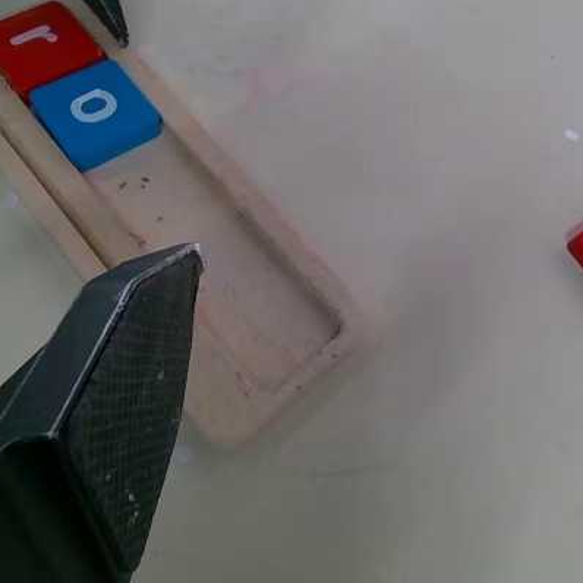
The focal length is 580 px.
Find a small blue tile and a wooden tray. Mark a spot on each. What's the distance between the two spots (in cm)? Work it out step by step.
Small blue tile: at (93, 110), depth ≈ 19.1 cm
Wooden tray: at (279, 320), depth ≈ 17.3 cm
Difference across the image ≈ 9.2 cm
Depth difference = 19.1 - 17.3 = 1.8 cm
Distance = sqrt(difference across the image^2 + depth difference^2) = sqrt(9.2^2 + 1.8^2) = 9.4 cm
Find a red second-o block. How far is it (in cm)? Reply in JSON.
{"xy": [40, 44], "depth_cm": 19.9}
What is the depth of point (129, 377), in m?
0.070
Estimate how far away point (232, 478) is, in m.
0.152
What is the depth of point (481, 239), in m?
0.197
